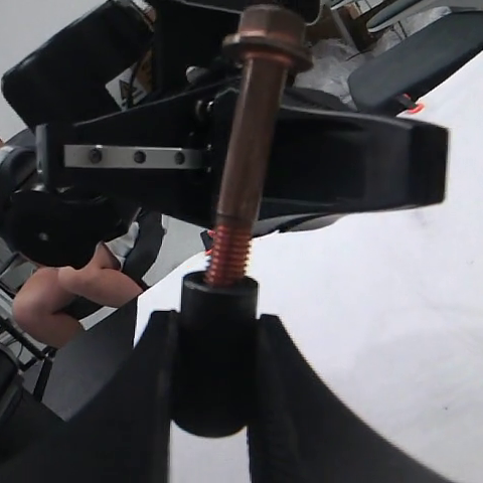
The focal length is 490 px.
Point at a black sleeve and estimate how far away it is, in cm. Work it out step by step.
Pixel: (213, 347)
Edges: (212, 437), (215, 288)
Size in pixels = √((215 − 212)² + (437 − 288)²) = 149 px
Real size ≈ 3.5 cm
Distance from the camera = focal length × real size ÷ size in pixels = 490 × 3.5 ÷ 149 = 11.5 cm
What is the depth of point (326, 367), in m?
0.393
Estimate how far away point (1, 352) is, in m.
0.487
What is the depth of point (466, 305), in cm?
35.4
